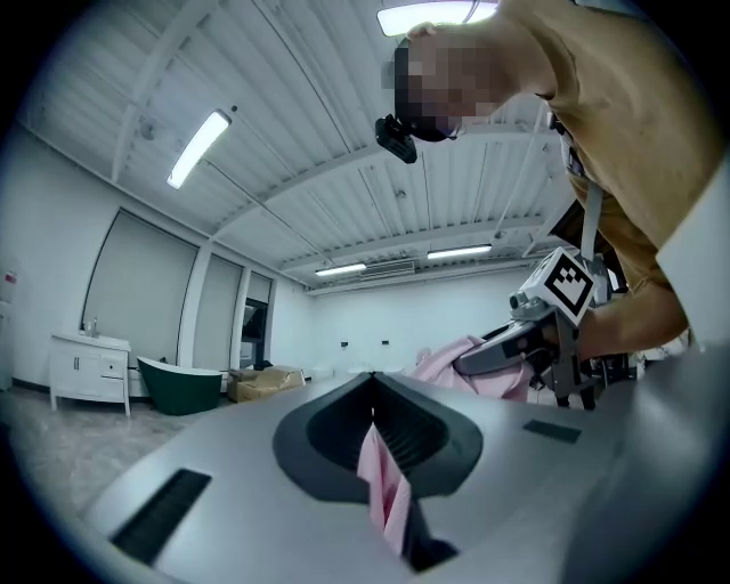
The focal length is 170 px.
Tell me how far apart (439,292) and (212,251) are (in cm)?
484.8

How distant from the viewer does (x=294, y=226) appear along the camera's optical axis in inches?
103.07

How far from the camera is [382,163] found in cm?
166.2

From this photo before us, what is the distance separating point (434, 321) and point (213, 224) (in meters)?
4.83

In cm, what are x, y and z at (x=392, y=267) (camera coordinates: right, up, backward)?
(52.3, 52.0, -379.2)

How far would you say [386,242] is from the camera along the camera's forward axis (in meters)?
3.05

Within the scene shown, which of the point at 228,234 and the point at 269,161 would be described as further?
the point at 228,234

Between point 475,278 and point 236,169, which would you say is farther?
point 475,278

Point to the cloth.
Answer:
(382, 485)

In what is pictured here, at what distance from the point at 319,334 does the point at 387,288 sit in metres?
2.30

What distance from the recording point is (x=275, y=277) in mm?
3883

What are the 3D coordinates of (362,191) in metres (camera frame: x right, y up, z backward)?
(-0.094, 1.284, -2.037)

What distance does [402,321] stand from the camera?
412.2cm

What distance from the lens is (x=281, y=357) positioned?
365.8cm

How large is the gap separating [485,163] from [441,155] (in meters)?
0.57

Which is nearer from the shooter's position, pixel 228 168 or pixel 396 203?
pixel 228 168

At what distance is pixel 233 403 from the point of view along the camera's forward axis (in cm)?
200.3

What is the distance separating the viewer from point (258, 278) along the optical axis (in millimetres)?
3579
